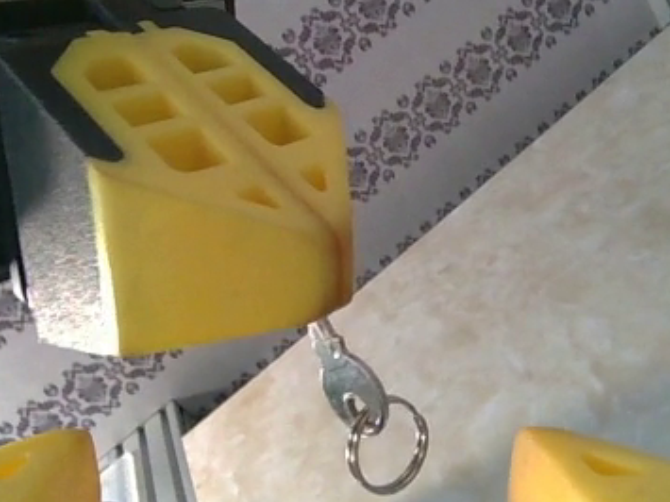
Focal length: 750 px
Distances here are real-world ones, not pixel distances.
- distance from pixel (457, 74) to pixel (619, 80): 6.5 inches.
- point-to-point distance pixel (633, 251)–pixel (344, 55): 13.8 inches.
- which nearer pixel (242, 378) vs pixel (559, 336): Pixel (559, 336).
- depth at pixel (457, 74): 31.7 inches.
